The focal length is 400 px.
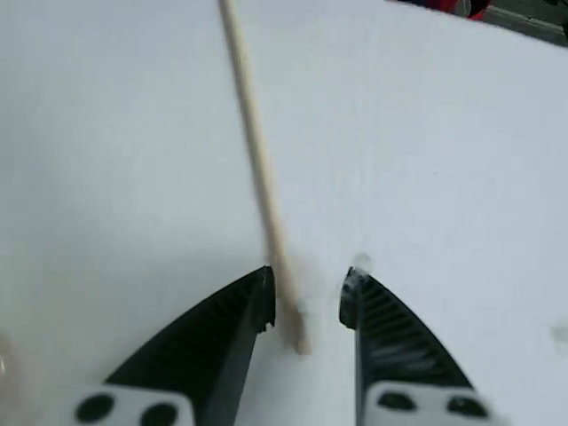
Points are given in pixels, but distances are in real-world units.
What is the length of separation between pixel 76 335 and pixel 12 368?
0.80 inches

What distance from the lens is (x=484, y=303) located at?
0.168 meters

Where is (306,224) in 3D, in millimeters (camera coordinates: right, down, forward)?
(6, 5, 165)

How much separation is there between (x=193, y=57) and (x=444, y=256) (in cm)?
13.9

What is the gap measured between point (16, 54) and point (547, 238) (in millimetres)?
243

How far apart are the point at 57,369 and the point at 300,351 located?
0.265ft

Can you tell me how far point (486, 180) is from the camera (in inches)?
7.36

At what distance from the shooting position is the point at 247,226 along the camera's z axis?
0.158m

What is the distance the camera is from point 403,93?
194 mm

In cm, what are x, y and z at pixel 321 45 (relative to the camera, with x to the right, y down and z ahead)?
(1.4, -8.2, 19.5)

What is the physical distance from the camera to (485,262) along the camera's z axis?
0.173m

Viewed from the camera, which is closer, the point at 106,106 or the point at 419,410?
the point at 419,410

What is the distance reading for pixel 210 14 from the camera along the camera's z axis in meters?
0.190

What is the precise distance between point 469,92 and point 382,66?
4.7cm

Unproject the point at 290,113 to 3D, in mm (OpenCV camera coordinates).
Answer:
(-1, -45, 178)

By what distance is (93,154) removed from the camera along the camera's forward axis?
0.152 meters

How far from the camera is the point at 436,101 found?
19.7 cm

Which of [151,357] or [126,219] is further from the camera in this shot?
[126,219]

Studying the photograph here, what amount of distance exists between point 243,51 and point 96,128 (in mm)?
74

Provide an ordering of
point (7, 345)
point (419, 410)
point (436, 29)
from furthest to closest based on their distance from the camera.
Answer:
point (436, 29) > point (7, 345) > point (419, 410)

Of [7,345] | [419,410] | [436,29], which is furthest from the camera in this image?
[436,29]

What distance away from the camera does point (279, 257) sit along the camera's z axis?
0.158 meters

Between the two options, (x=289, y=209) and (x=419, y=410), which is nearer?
(x=419, y=410)
